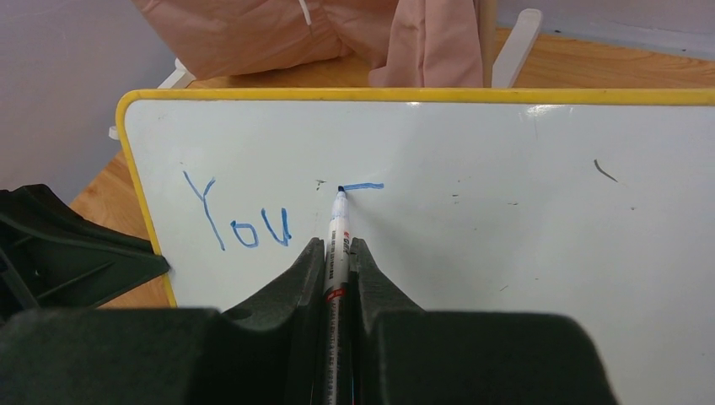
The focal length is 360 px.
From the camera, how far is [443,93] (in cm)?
16.1

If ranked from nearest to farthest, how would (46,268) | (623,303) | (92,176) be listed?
1. (623,303)
2. (46,268)
3. (92,176)

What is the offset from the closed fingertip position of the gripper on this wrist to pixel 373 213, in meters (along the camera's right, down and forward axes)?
(0.016, -0.012, 0.046)

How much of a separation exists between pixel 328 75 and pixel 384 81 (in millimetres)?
166

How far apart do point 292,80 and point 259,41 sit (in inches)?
4.38

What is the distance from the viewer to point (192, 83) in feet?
2.08

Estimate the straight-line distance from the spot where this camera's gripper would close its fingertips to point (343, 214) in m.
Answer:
0.02

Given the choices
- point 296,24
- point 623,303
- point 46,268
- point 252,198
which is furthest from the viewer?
point 296,24

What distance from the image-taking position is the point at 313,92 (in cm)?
17.9

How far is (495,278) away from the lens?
7.38 inches

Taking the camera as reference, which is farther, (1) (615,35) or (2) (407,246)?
(1) (615,35)

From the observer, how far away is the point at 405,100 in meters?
0.17

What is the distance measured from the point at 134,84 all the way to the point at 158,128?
20.33 inches

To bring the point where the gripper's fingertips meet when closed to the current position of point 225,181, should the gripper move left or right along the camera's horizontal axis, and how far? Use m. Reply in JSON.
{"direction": "left", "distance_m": 0.071}

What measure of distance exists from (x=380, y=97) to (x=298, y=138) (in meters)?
0.05

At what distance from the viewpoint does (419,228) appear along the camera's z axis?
7.46 inches

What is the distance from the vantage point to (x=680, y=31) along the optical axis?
1.359 ft

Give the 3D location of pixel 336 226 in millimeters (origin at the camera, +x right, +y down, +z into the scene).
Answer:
(-7, 11, 150)

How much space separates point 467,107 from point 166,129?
0.557 feet

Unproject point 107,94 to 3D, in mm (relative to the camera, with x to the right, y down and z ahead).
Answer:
(-409, -175, 595)

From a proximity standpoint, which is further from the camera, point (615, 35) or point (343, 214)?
point (615, 35)

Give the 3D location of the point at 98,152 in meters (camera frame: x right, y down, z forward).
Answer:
(-0.432, -0.081, 0.605)

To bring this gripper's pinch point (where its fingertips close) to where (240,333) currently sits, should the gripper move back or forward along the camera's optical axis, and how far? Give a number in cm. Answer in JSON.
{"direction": "back", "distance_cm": 10.5}

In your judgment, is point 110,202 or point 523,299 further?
point 110,202

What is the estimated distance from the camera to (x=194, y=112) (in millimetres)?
203

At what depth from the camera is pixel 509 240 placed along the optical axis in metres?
0.18

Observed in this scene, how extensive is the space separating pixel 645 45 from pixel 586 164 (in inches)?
16.58
